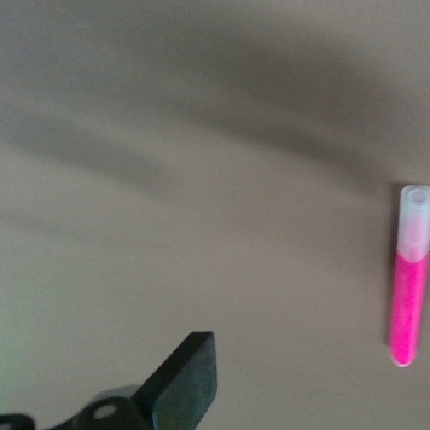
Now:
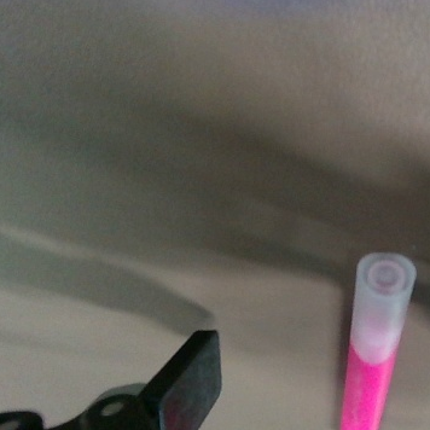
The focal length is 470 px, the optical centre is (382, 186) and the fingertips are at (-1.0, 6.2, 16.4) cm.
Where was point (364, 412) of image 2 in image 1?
[408, 309]
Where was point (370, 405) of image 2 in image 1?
[412, 303]
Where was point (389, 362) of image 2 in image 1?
[426, 260]
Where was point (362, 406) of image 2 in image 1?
[407, 303]
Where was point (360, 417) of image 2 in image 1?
[405, 315]
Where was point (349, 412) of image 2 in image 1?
[396, 312]
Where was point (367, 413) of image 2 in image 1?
[411, 311]
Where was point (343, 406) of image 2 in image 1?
[392, 308]
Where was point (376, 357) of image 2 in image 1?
[416, 256]
